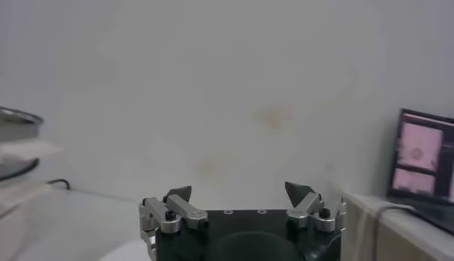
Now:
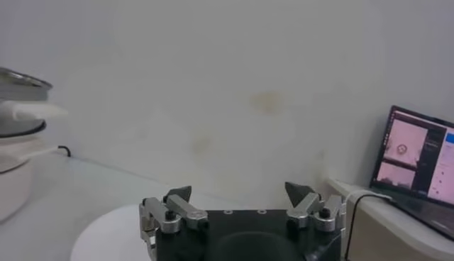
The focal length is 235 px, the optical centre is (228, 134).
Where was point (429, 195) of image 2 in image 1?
[451, 199]
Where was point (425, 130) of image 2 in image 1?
[440, 132]
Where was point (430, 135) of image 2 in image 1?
[445, 136]
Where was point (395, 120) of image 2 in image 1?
[406, 124]
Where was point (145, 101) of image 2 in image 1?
[144, 125]
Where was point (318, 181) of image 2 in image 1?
[332, 195]
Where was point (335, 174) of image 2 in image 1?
[349, 185]
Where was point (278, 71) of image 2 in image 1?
[279, 84]
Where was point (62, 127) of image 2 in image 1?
[60, 159]
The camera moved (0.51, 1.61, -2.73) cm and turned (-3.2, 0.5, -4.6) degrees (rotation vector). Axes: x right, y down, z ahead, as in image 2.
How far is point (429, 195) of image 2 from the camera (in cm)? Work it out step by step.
Match in image 1: (451, 199)
Lens distortion: small
With the camera's turn undone = (451, 199) rotated by (3.2, -0.5, 4.6) degrees = (438, 202)
Parallax in x = 438 - 429 = 9 px, too small to triangulate
Depth ≈ 67.5 cm
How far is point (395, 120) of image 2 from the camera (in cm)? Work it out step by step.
Match in image 1: (406, 124)
Lens distortion: small
With the camera's turn undone = (406, 124) rotated by (3.2, -0.5, 4.6) degrees = (404, 125)
Parallax in x = 404 - 395 = 9 px, too small to triangulate
Depth ≈ 67.2 cm
